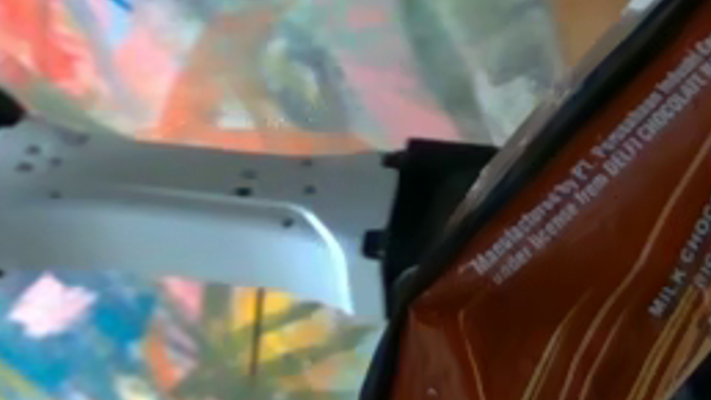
What's the spatial distance between the spot at x=64, y=56 and the spot at x=39, y=257? Use millimeters. Reply in plain English.
Answer: About 684 mm, straight-line.
Is the distance from the camera to the spot at x=249, y=194 smaller than the distance from the camera to the spot at x=64, y=56? Yes or no?
Answer: yes
How far into the scene is the spot at x=56, y=222, counting from the camera? Use millimeters. Reply in plain English.
Answer: Roughly 395 mm.
The spot at x=265, y=271 closer than the spot at x=86, y=387? Yes or no?
Answer: yes
camera to the spot at x=163, y=213 distance pls
Use millimeters. Reply in plain English.
Answer: Somewhere near 389 mm.
Find the real distance, not the image one, between the spot at x=86, y=387 and the spot at x=265, y=271. Use millimeters. Reply in plain English.
Answer: It's about 1119 mm.
